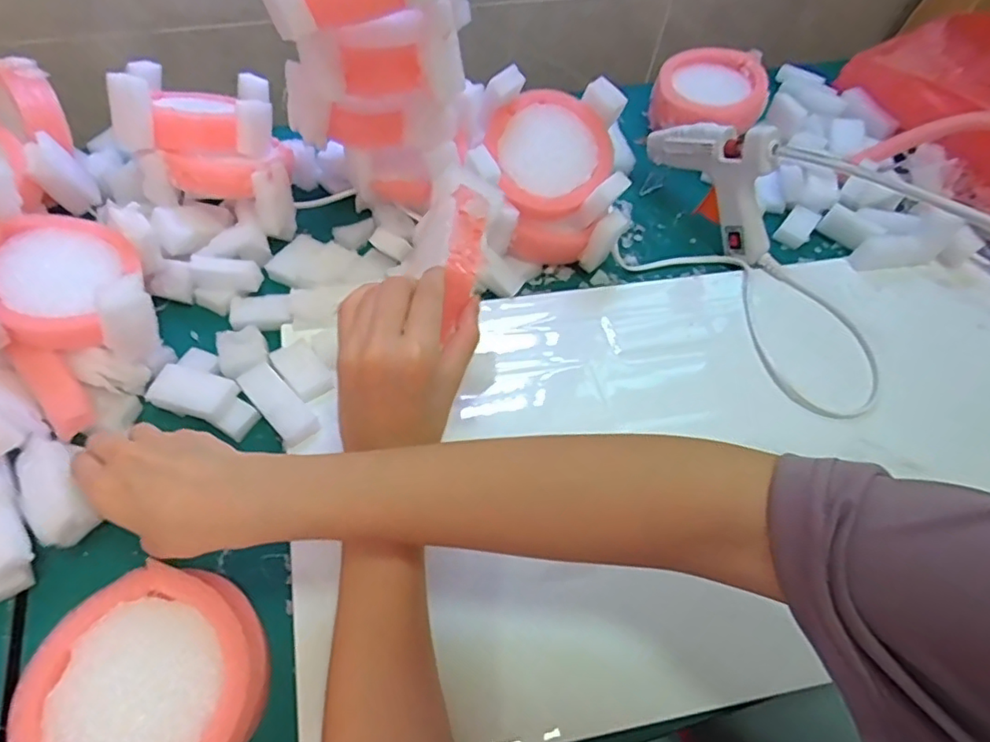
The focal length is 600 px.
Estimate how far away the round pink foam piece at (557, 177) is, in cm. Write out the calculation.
Edge pixels: (549, 89), (549, 264)
Actual span ≈ 14.2 cm
Span in the image = 264 - 89 = 175 px
Depth = focal length · actual span / span in the image = 600 · 14.2 / 175 = 48.7 cm
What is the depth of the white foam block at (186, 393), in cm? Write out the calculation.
Edge pixels: (152, 382), (232, 403)
Actual span ≈ 5.4 cm
Span in the image = √((232 - 152)² + (403 - 382)²) = 83 px
Depth = focal length · actual span / span in the image = 600 · 5.4 / 83 = 39.0 cm
